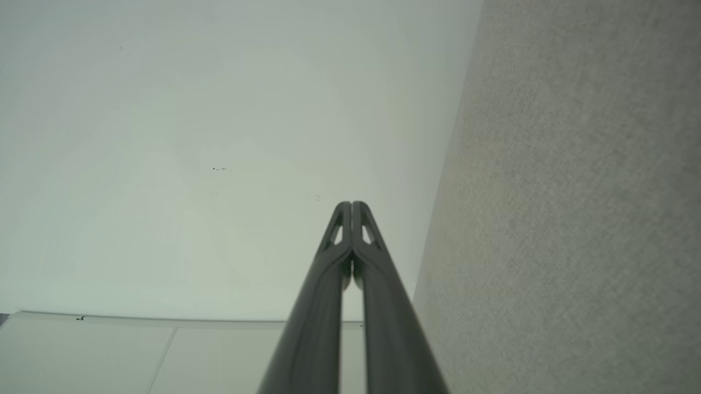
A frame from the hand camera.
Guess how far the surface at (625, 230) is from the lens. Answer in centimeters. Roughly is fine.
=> 13 centimeters
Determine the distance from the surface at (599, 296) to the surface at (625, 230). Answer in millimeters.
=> 40 millimeters
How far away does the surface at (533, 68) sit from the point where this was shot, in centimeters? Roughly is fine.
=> 19 centimeters
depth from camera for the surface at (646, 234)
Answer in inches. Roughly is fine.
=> 5 inches
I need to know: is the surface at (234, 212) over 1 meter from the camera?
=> No
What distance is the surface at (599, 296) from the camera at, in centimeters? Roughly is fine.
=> 14 centimeters
